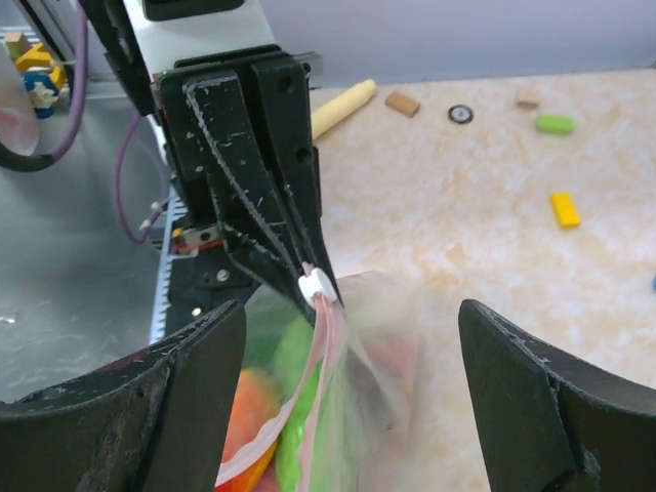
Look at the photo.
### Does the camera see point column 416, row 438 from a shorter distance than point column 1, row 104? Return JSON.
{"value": true}

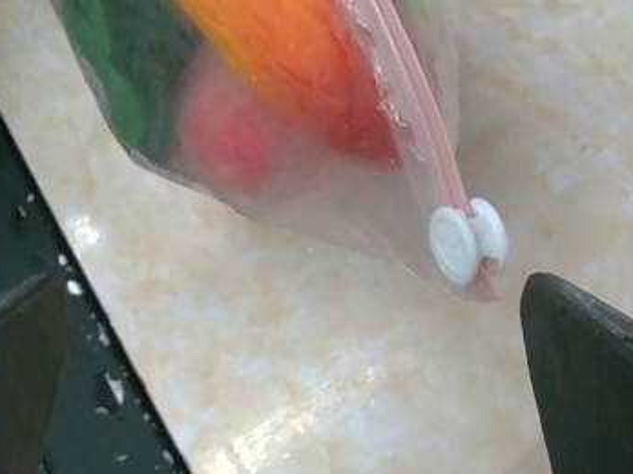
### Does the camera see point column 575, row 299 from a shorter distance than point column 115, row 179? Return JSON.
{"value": true}

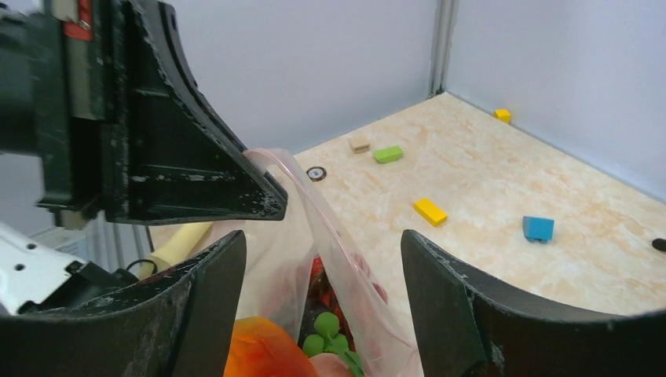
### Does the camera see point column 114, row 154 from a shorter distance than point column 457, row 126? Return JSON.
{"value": true}

